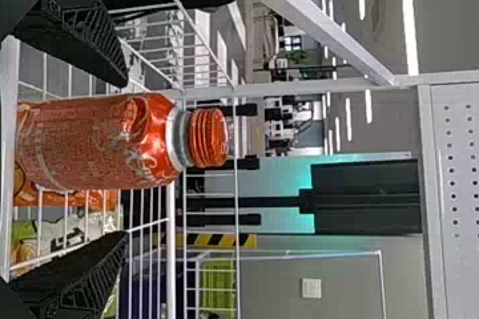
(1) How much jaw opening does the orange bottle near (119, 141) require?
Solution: 58 millimeters
